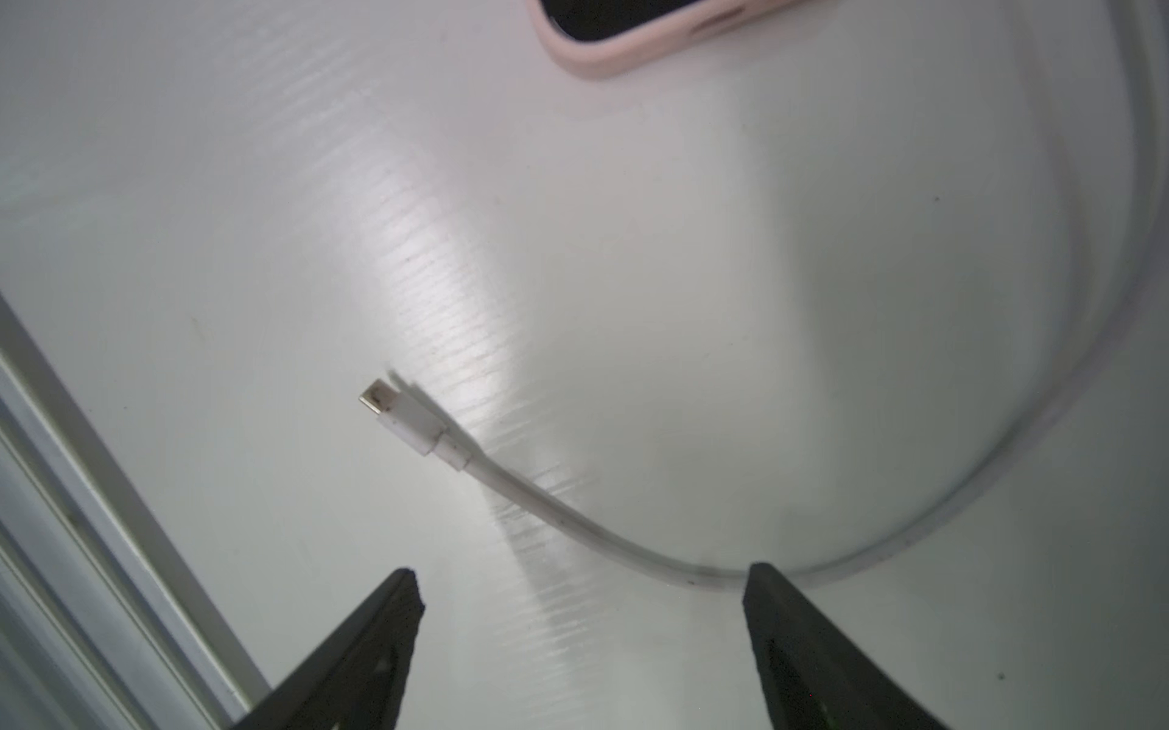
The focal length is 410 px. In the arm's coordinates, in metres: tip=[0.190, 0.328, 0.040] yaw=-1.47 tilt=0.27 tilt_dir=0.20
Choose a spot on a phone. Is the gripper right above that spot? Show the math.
Phone: at (603, 36)
Spot straight below the gripper: (584, 516)
Error right in the picture ≈ 0.003 m
Error up in the picture ≈ 0.119 m
Picture right, in the arm's axes = (cos(yaw), sin(yaw)) = (cos(-1.47), sin(-1.47)) = (0.101, -0.995)
Picture up, in the arm's axes = (-sin(yaw), cos(yaw)) = (0.995, 0.101)
Move = error right × picture right + error up × picture up = 0.003 × (0.101, -0.995) + 0.119 × (0.995, 0.101) = (0.119, 0.009) m
Goal = tip + move = (0.190, 0.328) + (0.119, 0.009) = (0.309, 0.337) m
Distance to move = √(0.119² + 0.009²) = 0.119 m
Lined up (within 0.02 m)? 0.119 ≥ 0.02, so no
